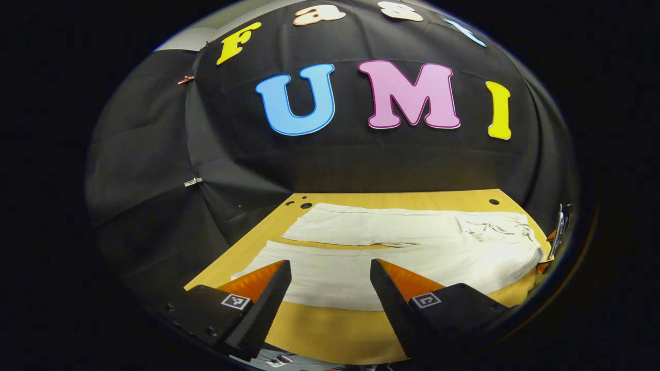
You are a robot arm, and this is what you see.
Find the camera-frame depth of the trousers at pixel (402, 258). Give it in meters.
Close to 0.353 m.
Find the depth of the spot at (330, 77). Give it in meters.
Close to 0.430 m.
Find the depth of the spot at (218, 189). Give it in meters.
Close to 0.726 m.
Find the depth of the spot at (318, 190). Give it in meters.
Close to 0.744 m.
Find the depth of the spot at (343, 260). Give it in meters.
Close to 0.373 m.
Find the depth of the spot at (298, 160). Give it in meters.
Close to 0.661 m.
